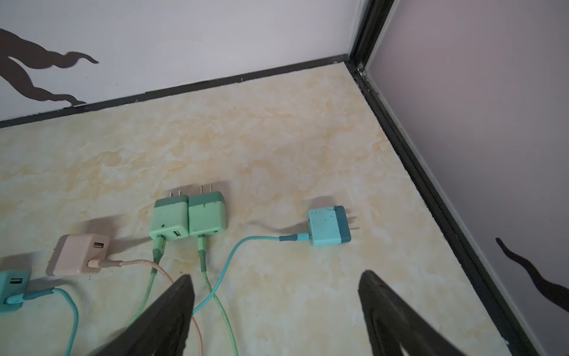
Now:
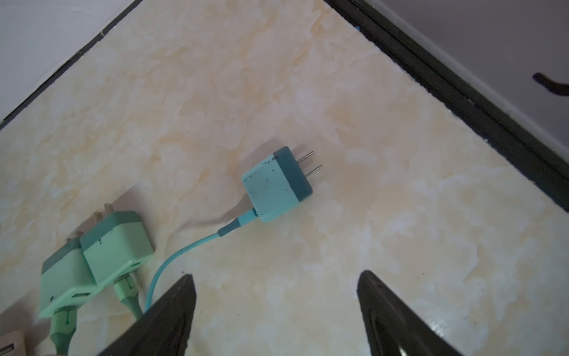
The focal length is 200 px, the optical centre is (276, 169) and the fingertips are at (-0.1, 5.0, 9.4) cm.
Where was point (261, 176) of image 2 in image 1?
[323, 216]
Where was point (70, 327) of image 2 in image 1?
[162, 250]
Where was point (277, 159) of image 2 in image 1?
[335, 210]
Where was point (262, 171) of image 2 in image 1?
[324, 213]
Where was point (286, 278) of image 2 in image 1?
[310, 290]
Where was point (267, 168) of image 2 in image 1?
[328, 213]
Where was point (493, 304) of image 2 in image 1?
out of view
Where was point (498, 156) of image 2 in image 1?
[465, 276]
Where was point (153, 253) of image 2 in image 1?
[225, 230]
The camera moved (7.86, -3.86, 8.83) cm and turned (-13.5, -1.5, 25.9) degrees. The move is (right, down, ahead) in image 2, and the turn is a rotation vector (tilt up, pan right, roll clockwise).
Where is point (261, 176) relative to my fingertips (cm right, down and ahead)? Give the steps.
In image 1: (323, 216)
Lens distortion: small
Corrected for the turn = (323, 216) rotated by (13.5, 1.5, -25.9) degrees = (333, 144)
Parallax in x = 333 - 261 = 72 px
Pixels from centre = 333 - 276 = 57 px
Depth = (focal length × move right - pixels from centre × move ahead) / parallax = (200 × 7.86 - 57 × 8.83) / 72 = (1572 - 503.31) / 72 = 1068.69 / 72 = 14.8 cm
Right of the camera = (x - centre x) × depth / focal length = (261 - 276) × 14.8 / 200 = -1.1 cm
Down from the camera = (y - centre y) × depth / focal length = (176 - 169) × 14.8 / 200 = 0.5 cm
From the fingertips = (right, down, depth) - fingertips = (-1.1, 0.5, 14.8) - (-0.1, 5.0, 9.4) = (-1.0, -4.5, 5.4) cm
Between the fingers? no
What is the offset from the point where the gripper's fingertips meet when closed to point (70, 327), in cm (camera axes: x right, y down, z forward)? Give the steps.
In image 1: (162, 250)
Lens distortion: small
Corrected for the turn = (162, 250) rotated by (13.5, 1.5, -25.9) degrees = (210, 235)
Parallax in x = 210 - 70 = 140 px
Pixels from centre = 210 - 276 = -66 px
Depth = (focal length × move right - pixels from centre × move ahead) / parallax = (200 × 7.86 - (-66) × 8.83) / 140 = (1572 - (-582.78)) / 140 = 2154.78 / 140 = 15.4 cm
Right of the camera ≈ -15.9 cm
Down from the camera ≈ 11.5 cm
From the fingertips = (right, down, depth) - fingertips = (-15.9, 11.5, 15.4) - (-0.1, 5.0, 9.4) = (-15.8, 6.5, 6.0) cm
Between the fingers? no
